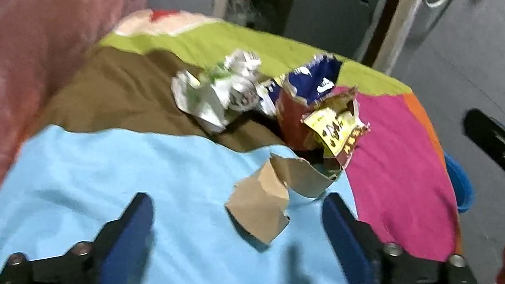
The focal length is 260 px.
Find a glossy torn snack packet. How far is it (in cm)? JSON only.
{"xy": [228, 90], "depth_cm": 17.2}
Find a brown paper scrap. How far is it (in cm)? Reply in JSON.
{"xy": [258, 202], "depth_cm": 14.0}
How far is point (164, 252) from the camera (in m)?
0.12
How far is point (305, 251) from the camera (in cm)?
13.5
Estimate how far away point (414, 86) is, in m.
0.86
